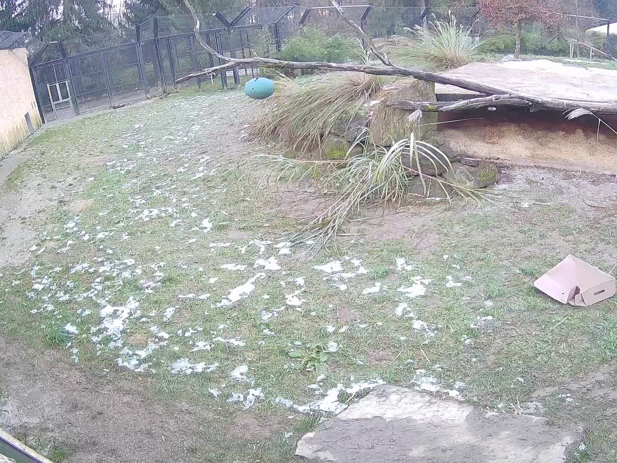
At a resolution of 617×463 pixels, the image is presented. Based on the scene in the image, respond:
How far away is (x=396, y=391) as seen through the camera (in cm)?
310

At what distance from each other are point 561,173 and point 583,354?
8.46 ft

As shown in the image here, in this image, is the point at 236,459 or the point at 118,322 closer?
the point at 236,459

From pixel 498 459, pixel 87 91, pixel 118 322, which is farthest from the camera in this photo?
pixel 87 91

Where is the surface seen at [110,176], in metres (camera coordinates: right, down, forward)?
(-2.32, -0.65, 7.15)

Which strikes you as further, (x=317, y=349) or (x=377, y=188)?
(x=377, y=188)

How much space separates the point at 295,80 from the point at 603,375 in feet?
19.6

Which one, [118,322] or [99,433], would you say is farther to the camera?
[118,322]

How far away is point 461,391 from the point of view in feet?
9.99

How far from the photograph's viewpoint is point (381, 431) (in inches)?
111

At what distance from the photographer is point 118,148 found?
843 centimetres

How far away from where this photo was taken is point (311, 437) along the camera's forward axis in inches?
113

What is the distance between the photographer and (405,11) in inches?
680

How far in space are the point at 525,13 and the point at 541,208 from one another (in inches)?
472

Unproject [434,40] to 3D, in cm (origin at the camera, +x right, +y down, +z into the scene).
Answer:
(172, -262, 803)

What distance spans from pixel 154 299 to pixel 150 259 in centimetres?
68

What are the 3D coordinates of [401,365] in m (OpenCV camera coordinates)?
(0.52, 0.75, 3.30)

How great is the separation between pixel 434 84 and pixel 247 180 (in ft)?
7.04

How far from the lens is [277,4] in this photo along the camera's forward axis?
80.9 ft

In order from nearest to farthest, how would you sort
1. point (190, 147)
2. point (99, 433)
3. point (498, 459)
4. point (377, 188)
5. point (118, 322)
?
point (498, 459)
point (99, 433)
point (118, 322)
point (377, 188)
point (190, 147)

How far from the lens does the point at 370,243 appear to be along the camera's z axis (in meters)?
4.68

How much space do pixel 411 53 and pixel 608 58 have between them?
10.4 m

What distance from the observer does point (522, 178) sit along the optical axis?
210 inches
